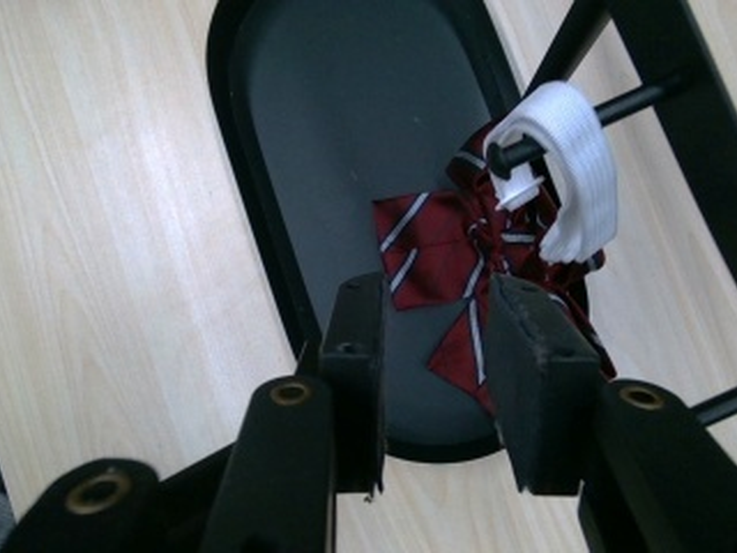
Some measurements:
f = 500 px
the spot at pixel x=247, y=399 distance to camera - 29.3 centimeters
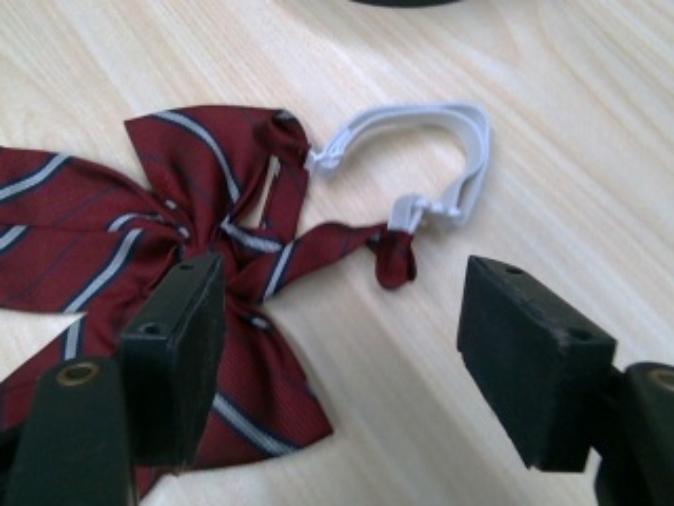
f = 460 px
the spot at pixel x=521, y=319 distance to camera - 8.1 centimeters
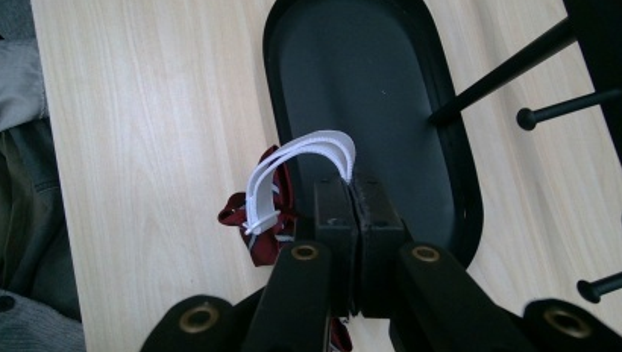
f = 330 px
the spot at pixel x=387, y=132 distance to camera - 30.5 centimeters
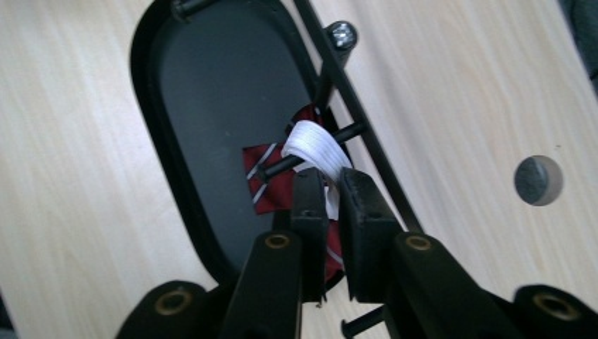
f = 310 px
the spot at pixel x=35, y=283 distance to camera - 28.9 centimeters
